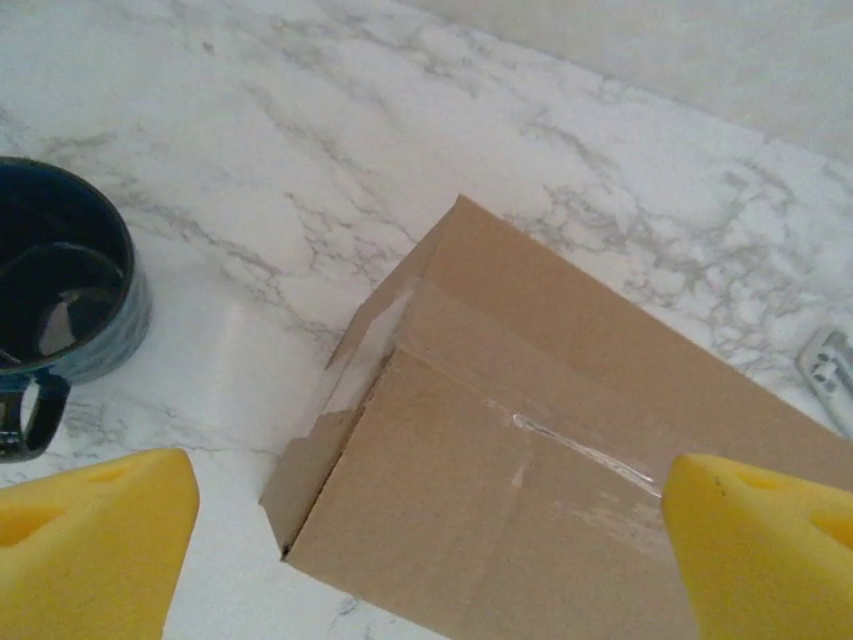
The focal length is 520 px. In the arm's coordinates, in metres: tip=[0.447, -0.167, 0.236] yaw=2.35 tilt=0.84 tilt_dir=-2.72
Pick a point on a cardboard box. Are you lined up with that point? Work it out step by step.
Cardboard box: at (508, 412)
Going straight down, the gripper lands at: (357, 470)
Error right in the picture ≈ 0.049 m
Error up in the picture ≈ 0.019 m
Picture right, in the arm's axes = (cos(yaw), sin(yaw)) = (cos(2.35), sin(2.35)) = (-0.703, 0.711)
Picture up, in the arm's axes = (-sin(yaw), cos(yaw)) = (-0.711, -0.703)
Move = error right × picture right + error up × picture up = 0.049 × (-0.703, 0.711) + 0.019 × (-0.711, -0.703) = (-0.048, 0.021) m
Goal = tip + move = (0.447, -0.167) + (-0.048, 0.021) = (0.399, -0.146) m
Distance to move = √((-0.048)² + 0.021²) = 0.052 m
Lined up (within 0.02 m)? 0.052 ≥ 0.02, so no
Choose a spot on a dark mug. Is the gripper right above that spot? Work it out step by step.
Dark mug: at (75, 296)
Going straight down, the gripper lands at: (357, 470)
Error right in the picture ≈ -0.120 m
Error up in the picture ≈ 0.085 m
Picture right, in the arm's axes = (cos(yaw), sin(yaw)) = (cos(2.35), sin(2.35)) = (-0.703, 0.711)
Picture up, in the arm's axes = (-sin(yaw), cos(yaw)) = (-0.711, -0.703)
Move = error right × picture right + error up × picture up = -0.120 × (-0.703, 0.711) + 0.085 × (-0.711, -0.703) = (0.024, -0.145) m
Goal = tip + move = (0.447, -0.167) + (0.024, -0.145) = (0.471, -0.312) m
Distance to move = √(0.024² + (-0.145)²) = 0.147 m
Lined up (within 0.02 m)? 0.147 ≥ 0.02, so no
